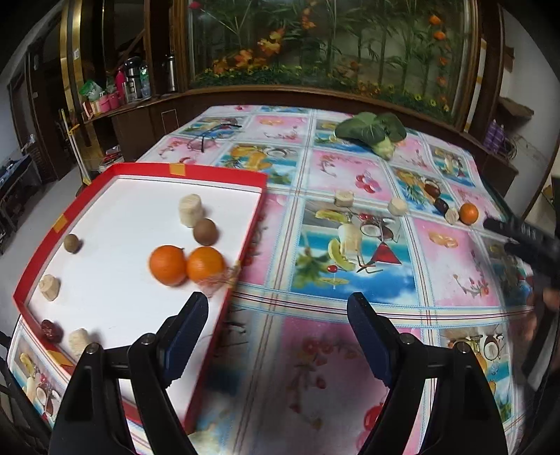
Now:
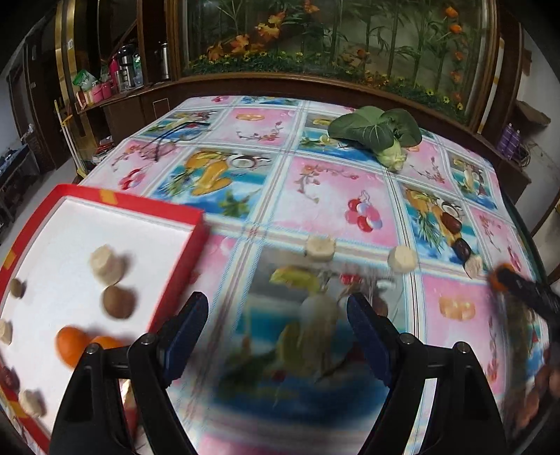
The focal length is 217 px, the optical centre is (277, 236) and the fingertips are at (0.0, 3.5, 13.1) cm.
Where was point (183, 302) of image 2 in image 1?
[257, 232]
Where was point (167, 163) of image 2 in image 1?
[214, 153]
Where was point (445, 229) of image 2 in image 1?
[428, 195]
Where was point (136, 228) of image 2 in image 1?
[208, 190]
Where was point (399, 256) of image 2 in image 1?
[395, 203]
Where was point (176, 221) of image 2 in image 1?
[243, 185]
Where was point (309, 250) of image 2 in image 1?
[337, 198]
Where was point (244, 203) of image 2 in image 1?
[286, 176]
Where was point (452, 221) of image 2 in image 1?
[432, 189]
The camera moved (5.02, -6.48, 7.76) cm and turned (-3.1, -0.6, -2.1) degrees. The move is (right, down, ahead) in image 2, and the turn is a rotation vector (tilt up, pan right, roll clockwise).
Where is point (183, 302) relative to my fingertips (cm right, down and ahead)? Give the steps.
In image 1: (257, 232)
Lens distortion: too large to triangulate
Estimated depth ≈ 14.0 cm
Right of the camera ≈ -6.8 cm
Down from the camera ≈ 4.7 cm
From the fingertips = (right, down, depth) - fingertips = (-6.8, 4.7, 14.0) - (0.0, 3.5, 13.1) = (-6.8, 1.2, 0.9) cm
Between the fingers? no
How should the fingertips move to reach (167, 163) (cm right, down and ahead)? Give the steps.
In image 1: (214, 153)
Lens distortion: too large to triangulate
Estimated depth ≈ 25.5 cm
Right of the camera ≈ -14.9 cm
Down from the camera ≈ -9.9 cm
From the fingertips = (right, down, depth) - fingertips = (-14.9, -9.9, 25.5) - (0.0, 3.5, 13.1) = (-14.9, -13.4, 12.4) cm
Between the fingers? no
